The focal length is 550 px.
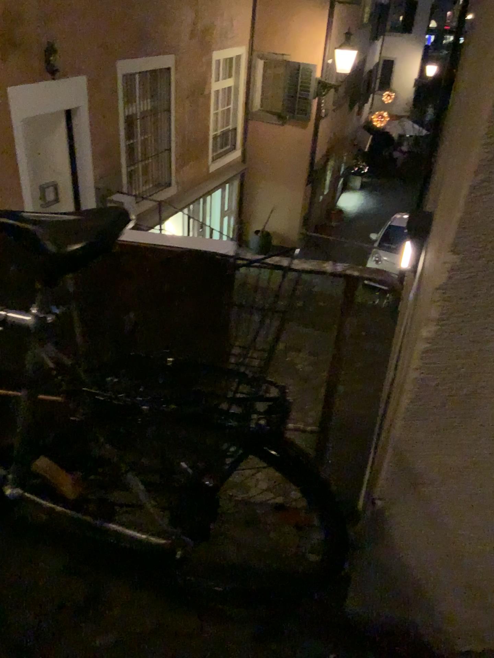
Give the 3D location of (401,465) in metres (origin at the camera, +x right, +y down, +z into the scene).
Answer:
(0.31, 0.29, 1.10)

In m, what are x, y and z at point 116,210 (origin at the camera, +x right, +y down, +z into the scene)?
(-0.20, -0.17, 0.82)

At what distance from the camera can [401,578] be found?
1.25 meters

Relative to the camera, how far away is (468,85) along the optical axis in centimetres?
98

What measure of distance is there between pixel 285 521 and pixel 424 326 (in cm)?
79

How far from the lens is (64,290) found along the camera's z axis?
1.25 metres

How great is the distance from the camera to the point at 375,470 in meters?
1.13

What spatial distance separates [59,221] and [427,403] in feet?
2.33

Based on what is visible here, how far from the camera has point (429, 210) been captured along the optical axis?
183cm

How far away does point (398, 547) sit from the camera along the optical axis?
1.21 meters

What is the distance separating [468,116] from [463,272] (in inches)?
11.1

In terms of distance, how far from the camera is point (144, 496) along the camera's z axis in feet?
3.82

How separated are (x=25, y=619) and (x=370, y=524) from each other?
88 centimetres

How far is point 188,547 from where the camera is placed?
1521mm

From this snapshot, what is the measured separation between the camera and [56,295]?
125cm

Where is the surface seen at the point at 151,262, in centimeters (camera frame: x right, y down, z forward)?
(-20, -13, 119)
